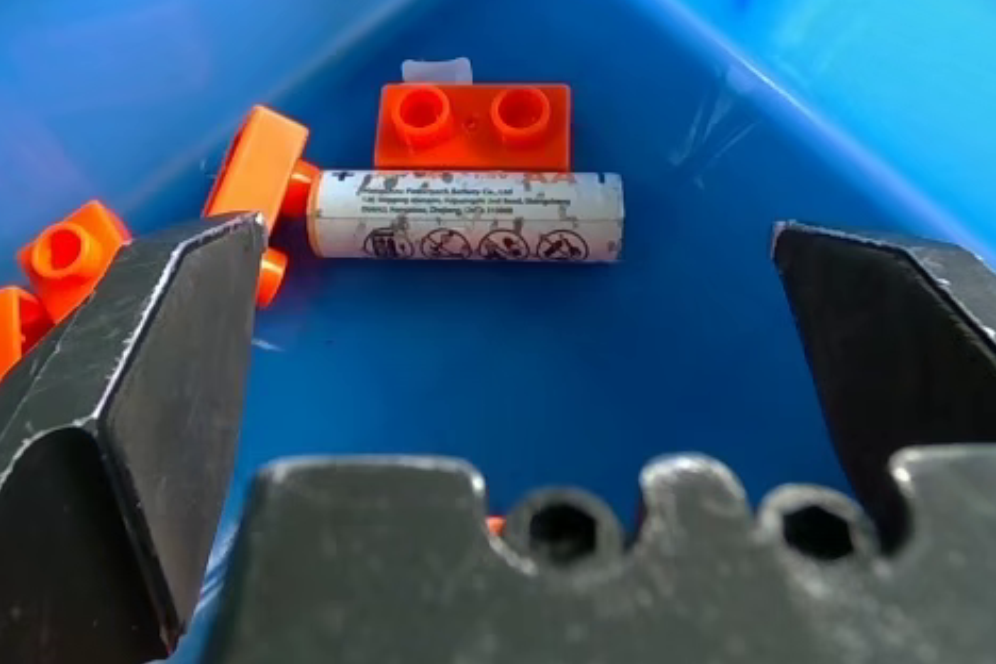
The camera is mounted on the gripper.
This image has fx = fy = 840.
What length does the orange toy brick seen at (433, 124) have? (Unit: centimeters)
That's around 3.2 cm.
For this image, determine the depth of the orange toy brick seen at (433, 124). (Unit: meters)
Approximately 0.140 m.
